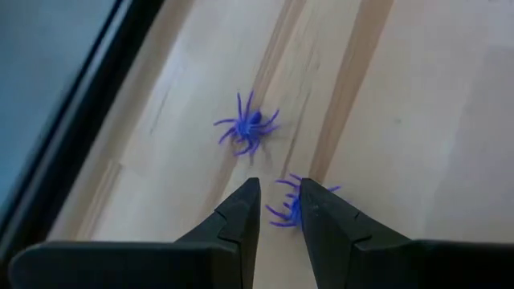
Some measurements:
How much distance separates the camera from the purple spider at <246, 128>? Tell me briefly.
Somewhere near 13.6 cm.

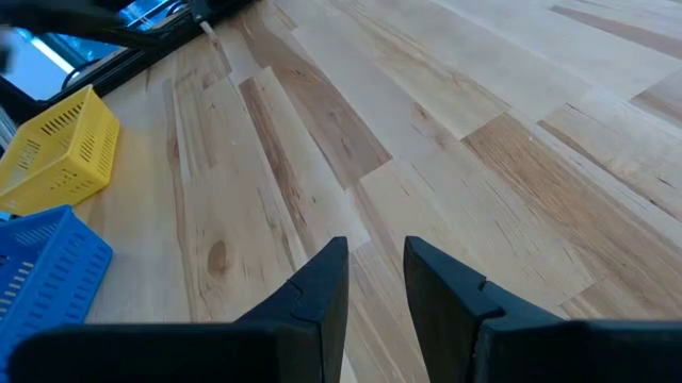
How much distance separates the camera from the blue basket at <55, 255>? Tell me briefly.
Somewhere near 26.1 cm.

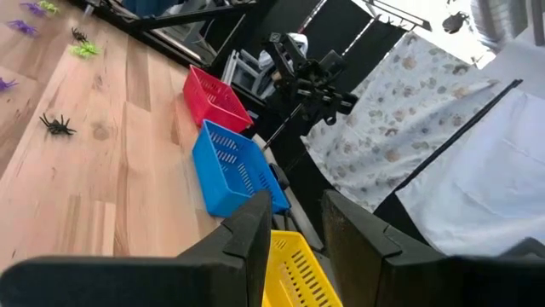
How much distance separates the camera from the black spider at <57, 128>? Tell me briefly.
Somewhere near 29.9 cm.

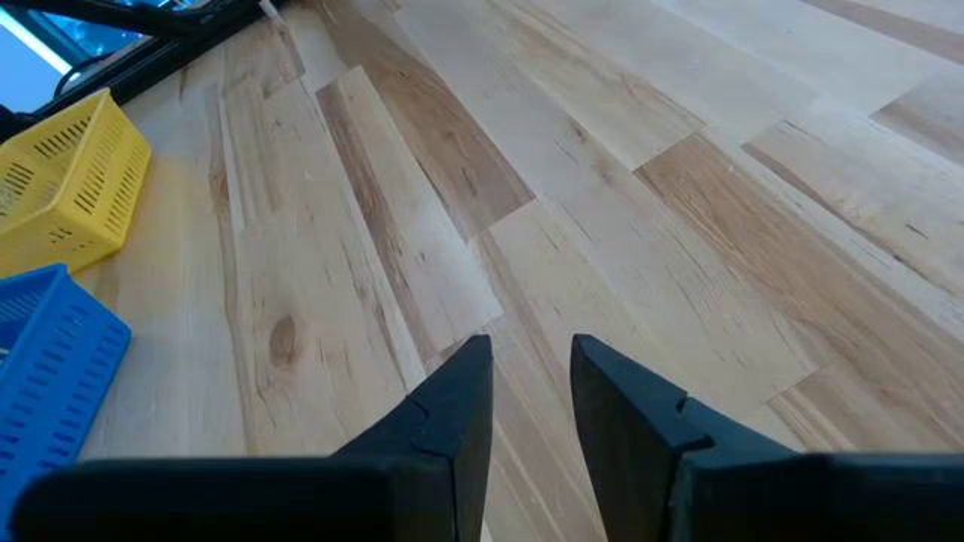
How much distance separates the camera from the yellow basket at <76, 160>? Tell me briefly.
Somewhere near 35.1 cm.

